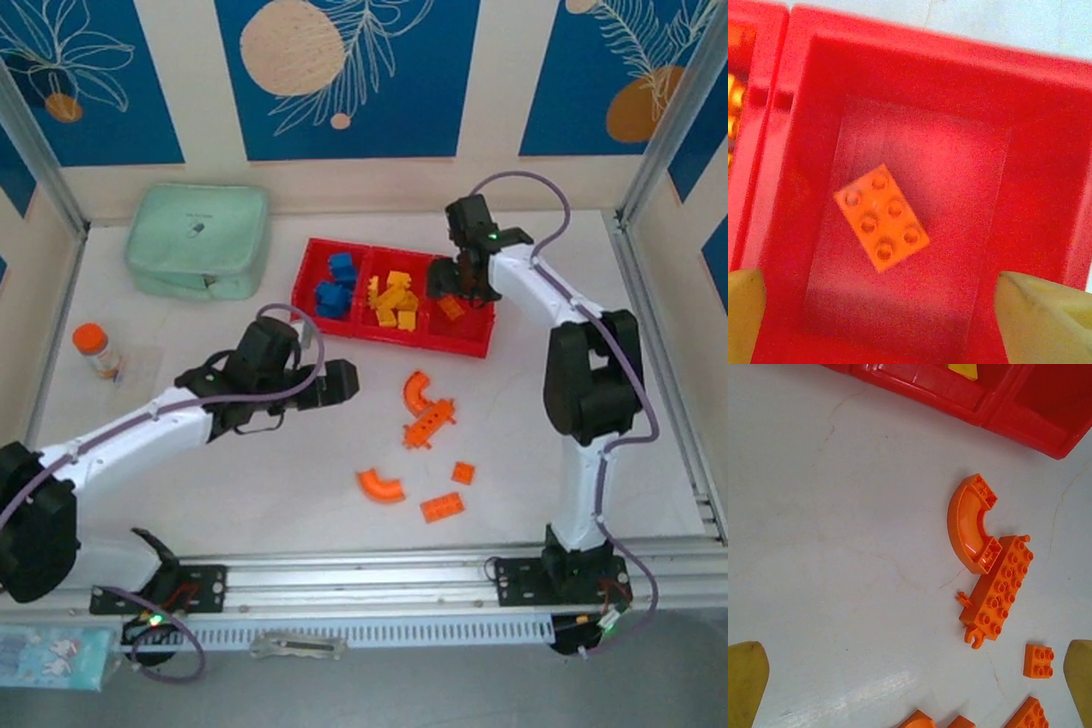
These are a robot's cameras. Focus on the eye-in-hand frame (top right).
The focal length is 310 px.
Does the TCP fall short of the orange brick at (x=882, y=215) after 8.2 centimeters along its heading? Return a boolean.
False
